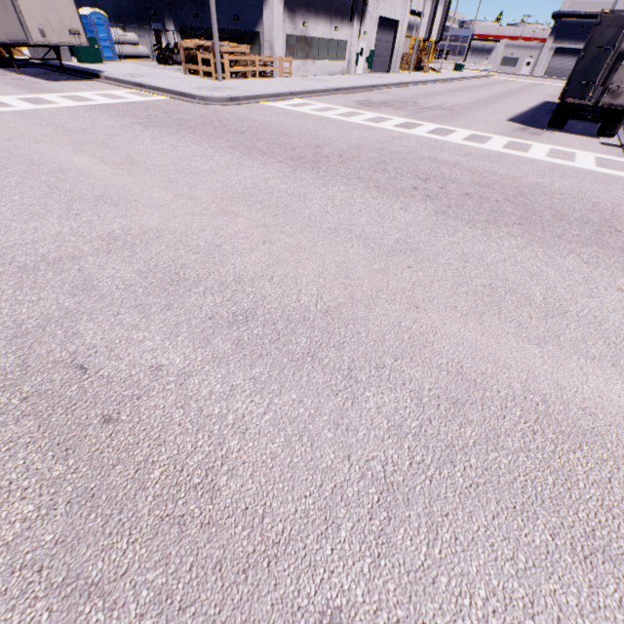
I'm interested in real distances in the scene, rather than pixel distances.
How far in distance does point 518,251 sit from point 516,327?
2.13 meters

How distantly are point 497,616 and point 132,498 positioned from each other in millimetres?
2315

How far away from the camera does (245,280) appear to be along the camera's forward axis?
158 inches

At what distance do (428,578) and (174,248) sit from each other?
4.51 metres

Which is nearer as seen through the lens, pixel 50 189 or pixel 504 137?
pixel 50 189

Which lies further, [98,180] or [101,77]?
[101,77]

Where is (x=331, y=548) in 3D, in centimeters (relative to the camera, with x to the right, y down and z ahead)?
(12, 147, 194)

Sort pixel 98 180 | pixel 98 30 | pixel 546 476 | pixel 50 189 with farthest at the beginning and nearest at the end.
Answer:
1. pixel 98 30
2. pixel 98 180
3. pixel 50 189
4. pixel 546 476

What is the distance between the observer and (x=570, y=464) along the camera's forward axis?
96.7 inches

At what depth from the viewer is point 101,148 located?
7.82 m

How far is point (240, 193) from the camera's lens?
621cm

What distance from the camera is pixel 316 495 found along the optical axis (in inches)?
85.2

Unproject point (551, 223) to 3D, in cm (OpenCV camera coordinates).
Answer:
(468, -172, 610)

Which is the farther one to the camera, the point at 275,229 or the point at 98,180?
the point at 98,180

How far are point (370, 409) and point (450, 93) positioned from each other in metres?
30.8

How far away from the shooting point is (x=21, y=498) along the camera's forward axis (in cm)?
203

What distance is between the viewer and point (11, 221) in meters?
4.75

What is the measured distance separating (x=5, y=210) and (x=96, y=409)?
4.71 meters

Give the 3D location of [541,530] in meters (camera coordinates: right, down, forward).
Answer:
(1.54, 1.47, 2.09)

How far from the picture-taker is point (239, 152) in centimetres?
837

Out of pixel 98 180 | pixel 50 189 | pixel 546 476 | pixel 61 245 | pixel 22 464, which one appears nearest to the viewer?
pixel 22 464

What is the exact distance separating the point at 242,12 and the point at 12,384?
29.6m

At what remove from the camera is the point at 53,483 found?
212 centimetres
